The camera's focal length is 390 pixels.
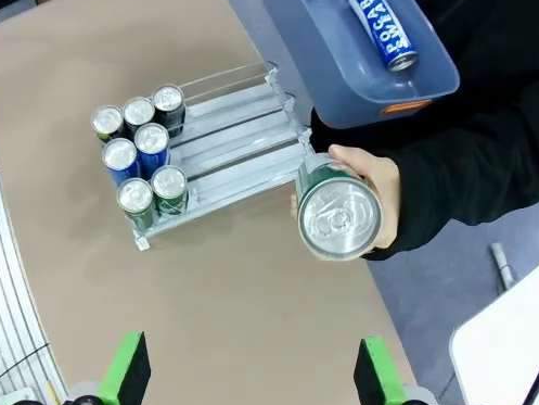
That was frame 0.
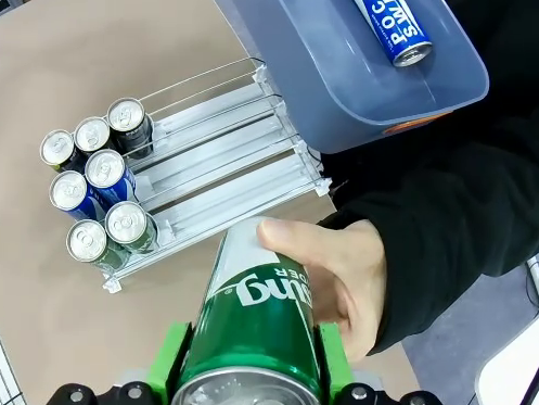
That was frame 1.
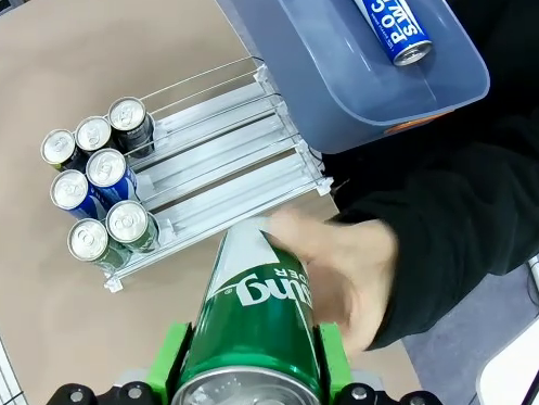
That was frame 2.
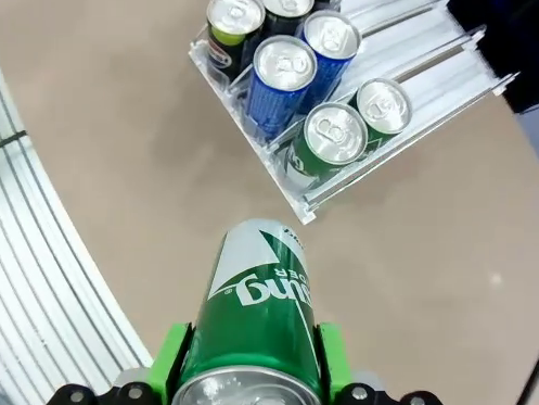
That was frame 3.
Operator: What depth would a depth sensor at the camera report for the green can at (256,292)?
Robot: 13.2 centimeters
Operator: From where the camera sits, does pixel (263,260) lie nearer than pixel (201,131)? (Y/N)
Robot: Y
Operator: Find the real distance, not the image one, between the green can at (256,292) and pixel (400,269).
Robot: 34.8 centimeters
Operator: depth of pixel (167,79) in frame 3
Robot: 44.2 centimeters
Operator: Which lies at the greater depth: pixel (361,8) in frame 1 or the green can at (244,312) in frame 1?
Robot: Pixel (361,8) in frame 1
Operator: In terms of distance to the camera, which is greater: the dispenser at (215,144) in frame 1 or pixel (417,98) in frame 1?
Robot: The dispenser at (215,144) in frame 1
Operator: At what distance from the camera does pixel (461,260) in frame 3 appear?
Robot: 45.0 centimeters
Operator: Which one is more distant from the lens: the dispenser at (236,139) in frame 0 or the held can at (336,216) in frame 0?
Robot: The dispenser
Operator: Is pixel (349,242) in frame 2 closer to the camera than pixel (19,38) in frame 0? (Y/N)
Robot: Y
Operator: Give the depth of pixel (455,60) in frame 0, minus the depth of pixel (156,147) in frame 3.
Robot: 13.3 centimeters
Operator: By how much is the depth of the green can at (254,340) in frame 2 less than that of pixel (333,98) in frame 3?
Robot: 35.2 centimeters
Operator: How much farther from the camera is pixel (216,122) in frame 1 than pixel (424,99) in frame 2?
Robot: 23.2 centimeters
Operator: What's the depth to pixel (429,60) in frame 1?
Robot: 40.2 centimeters
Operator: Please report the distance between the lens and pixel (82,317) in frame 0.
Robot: 60.1 centimeters
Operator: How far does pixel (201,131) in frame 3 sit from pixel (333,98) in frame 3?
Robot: 16.3 centimeters
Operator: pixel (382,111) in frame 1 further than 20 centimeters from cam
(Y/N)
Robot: Y
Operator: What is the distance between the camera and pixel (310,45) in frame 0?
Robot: 45.0 centimeters
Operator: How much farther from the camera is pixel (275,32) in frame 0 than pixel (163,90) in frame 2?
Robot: 128.7 centimeters
